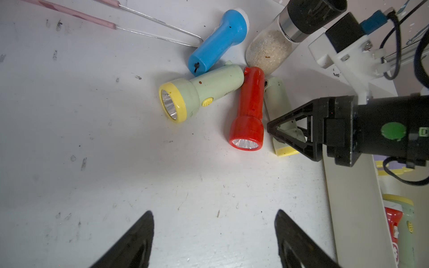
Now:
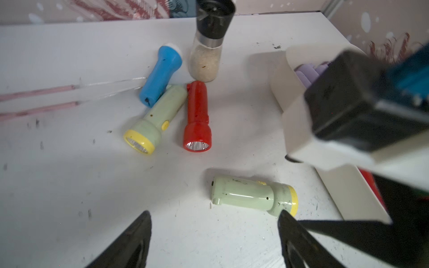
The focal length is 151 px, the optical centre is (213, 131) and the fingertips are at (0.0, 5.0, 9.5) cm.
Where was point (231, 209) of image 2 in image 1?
[238, 227]
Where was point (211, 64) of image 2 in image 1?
[276, 58]
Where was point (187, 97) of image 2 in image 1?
[243, 83]
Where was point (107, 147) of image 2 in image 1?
[131, 93]
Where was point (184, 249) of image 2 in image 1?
[175, 251]
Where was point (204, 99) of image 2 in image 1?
[262, 94]
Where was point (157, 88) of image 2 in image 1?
[213, 56]
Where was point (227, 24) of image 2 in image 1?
[328, 20]
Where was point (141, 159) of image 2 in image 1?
[165, 125]
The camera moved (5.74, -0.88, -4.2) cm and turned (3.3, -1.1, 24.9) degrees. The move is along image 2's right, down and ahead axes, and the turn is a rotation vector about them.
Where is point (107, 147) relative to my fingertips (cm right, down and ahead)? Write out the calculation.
Same point in image 1: (131, 93)
Lens distortion: small, but non-square pixels can throw off triangulation
Estimated depth ≈ 22.9 cm
Right of the camera = (x - centre x) * depth / focal length = (107 - 213) * 22.9 / 151 = -16.1 cm
Down from the camera = (y - centre y) * depth / focal length = (147 - 131) * 22.9 / 151 = 2.4 cm
From the fingertips = (right, down, depth) - fingertips = (-16.1, 2.4, 22.9) - (0.0, 5.0, 9.5) = (-16.1, -2.6, 13.4) cm
Between the fingers? no
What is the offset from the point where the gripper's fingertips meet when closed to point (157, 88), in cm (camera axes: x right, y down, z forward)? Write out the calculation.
Same point in image 1: (213, 56)
Lens distortion: small
Without the rotation = (213, 56) rotated by (-3.3, 1.1, -24.9) degrees = (187, 73)
Parallax in x = 187 - 157 = 30 px
Pixels from centre = 187 - 213 = -26 px
Depth = (focal length * move right - pixels from centre * move ahead) / parallax = (151 * 5.74 - (-26) * (-4.2)) / 30 = (866.74 - 109.2) / 30 = 757.54 / 30 = 25.3 cm
Right of the camera ≈ -9.4 cm
Down from the camera ≈ -6.8 cm
From the fingertips = (right, down, depth) - fingertips = (-9.4, -6.8, 25.3) - (0.0, 5.0, 9.5) = (-9.4, -11.8, 15.8) cm
Between the fingers? no
